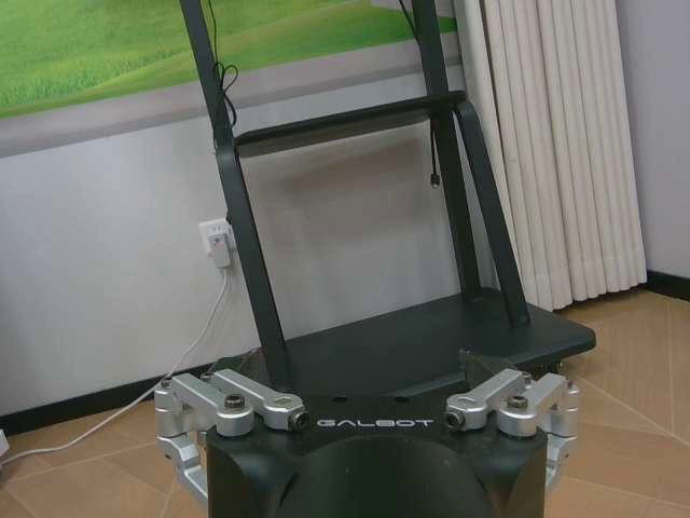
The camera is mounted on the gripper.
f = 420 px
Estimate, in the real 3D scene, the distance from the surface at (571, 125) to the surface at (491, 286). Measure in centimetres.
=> 45.2cm.
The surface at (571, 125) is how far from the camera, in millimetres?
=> 1023mm.
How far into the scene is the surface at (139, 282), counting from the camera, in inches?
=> 42.9in.
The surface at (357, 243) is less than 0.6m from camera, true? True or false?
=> False.
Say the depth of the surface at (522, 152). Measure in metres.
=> 1.015m.
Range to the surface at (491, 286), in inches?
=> 46.1in.
